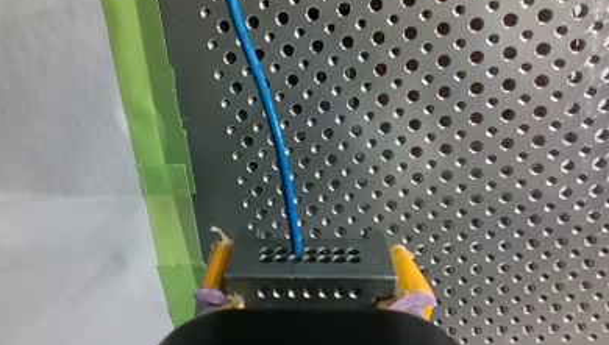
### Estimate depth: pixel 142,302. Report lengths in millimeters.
419 millimeters

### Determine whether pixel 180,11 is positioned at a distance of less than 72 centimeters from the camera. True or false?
true

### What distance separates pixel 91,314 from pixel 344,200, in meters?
0.267 meters

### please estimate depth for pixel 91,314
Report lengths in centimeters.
43.6 centimeters

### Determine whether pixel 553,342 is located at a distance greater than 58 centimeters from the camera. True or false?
false

